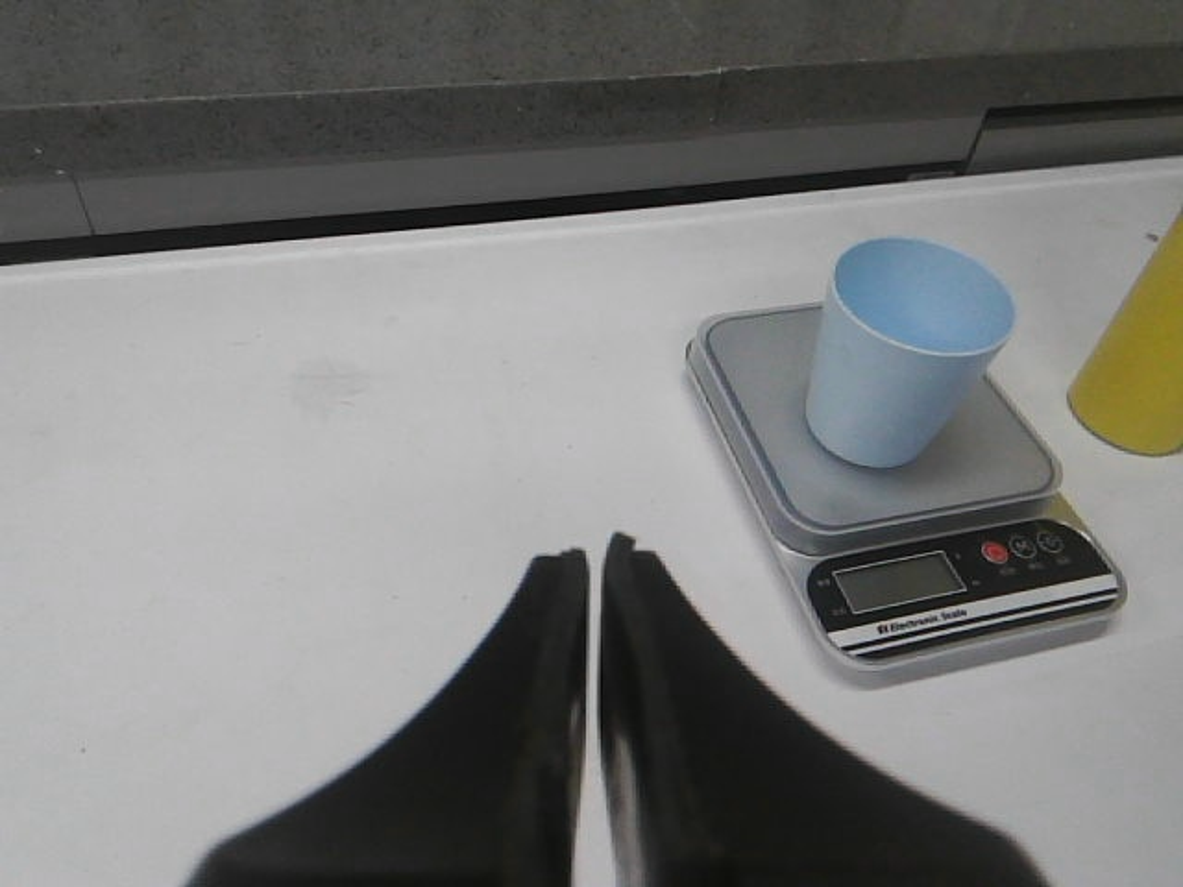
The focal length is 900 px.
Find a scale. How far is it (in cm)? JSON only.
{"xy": [954, 553], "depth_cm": 40.4}
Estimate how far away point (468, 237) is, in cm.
57.9
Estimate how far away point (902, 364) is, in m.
0.354
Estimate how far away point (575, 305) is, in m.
0.541
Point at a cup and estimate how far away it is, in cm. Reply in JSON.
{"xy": [917, 318], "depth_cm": 41.3}
